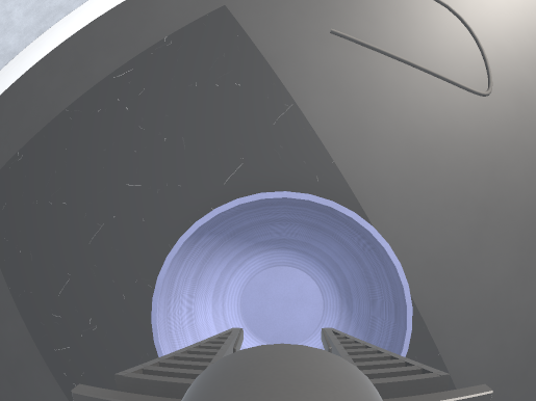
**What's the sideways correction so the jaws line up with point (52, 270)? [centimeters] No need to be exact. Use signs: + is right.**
-18

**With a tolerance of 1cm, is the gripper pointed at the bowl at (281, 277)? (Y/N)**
N

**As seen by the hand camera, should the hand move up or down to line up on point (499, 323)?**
down

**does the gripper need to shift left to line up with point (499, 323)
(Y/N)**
N

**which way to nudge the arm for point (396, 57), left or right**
right

